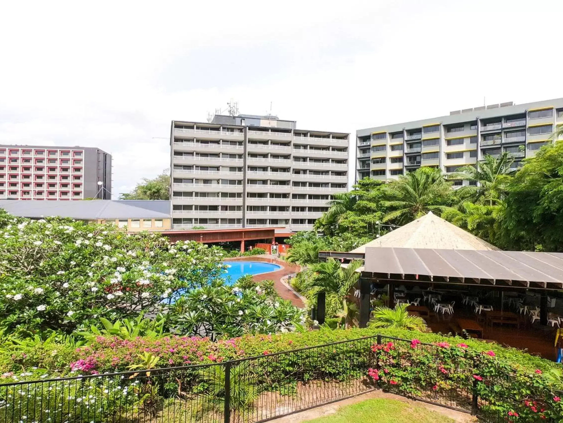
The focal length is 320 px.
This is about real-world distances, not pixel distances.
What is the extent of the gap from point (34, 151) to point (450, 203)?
282ft

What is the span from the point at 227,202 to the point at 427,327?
39.3 m

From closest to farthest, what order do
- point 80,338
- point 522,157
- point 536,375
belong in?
point 536,375 → point 80,338 → point 522,157

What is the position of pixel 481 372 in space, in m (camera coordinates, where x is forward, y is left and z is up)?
(6.47, -3.89, -3.14)

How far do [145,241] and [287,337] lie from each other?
7149 mm

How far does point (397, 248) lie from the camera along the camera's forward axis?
12.9 metres

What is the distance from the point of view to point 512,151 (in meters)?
48.6

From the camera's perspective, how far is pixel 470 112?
52.4 meters

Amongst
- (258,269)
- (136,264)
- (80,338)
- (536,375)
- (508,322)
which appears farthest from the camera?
(258,269)

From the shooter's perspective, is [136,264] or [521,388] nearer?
[521,388]

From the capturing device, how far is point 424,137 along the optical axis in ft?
184

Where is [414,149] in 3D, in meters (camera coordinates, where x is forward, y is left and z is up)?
(57.88, -23.31, 10.95)

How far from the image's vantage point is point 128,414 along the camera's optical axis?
19.1ft

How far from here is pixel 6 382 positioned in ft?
16.8

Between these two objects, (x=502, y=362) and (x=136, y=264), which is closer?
(x=502, y=362)

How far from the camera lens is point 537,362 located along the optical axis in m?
6.40

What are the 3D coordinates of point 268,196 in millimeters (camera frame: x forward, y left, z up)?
(49892, 2130, 2339)

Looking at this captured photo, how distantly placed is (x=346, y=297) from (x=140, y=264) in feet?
27.8

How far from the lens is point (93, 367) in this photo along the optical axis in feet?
19.9

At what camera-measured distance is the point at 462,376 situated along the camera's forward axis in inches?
265

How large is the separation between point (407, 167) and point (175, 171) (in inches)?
1554

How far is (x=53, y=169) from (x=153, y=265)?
3259 inches
